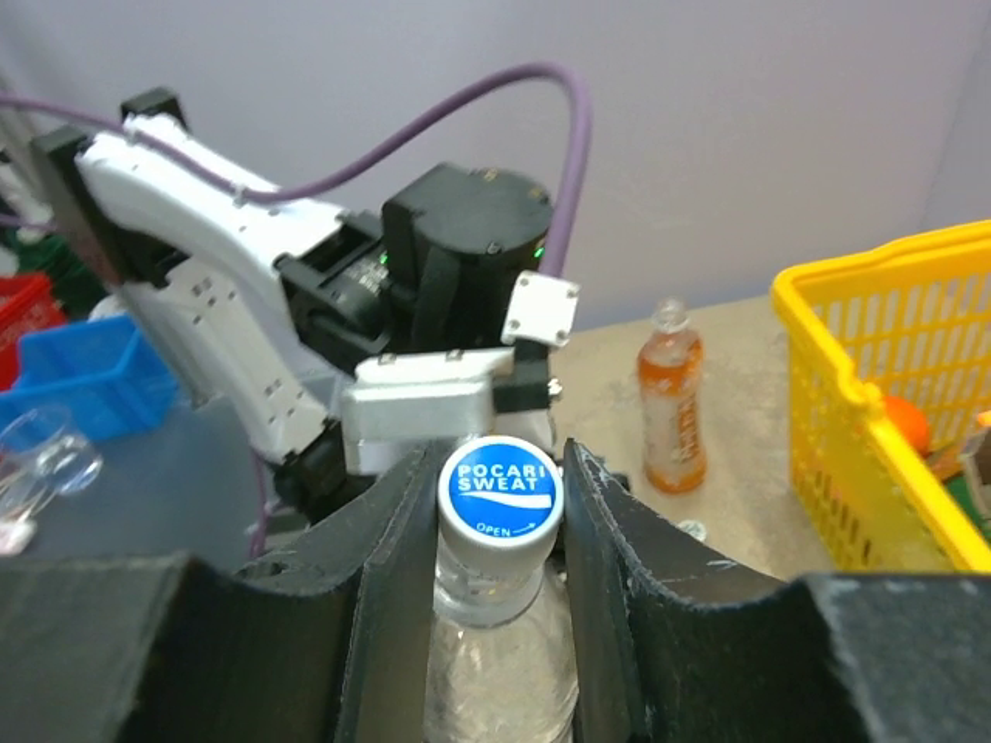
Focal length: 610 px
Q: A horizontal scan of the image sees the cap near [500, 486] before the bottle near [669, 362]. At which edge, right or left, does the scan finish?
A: right
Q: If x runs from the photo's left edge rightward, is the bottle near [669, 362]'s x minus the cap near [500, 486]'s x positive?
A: yes
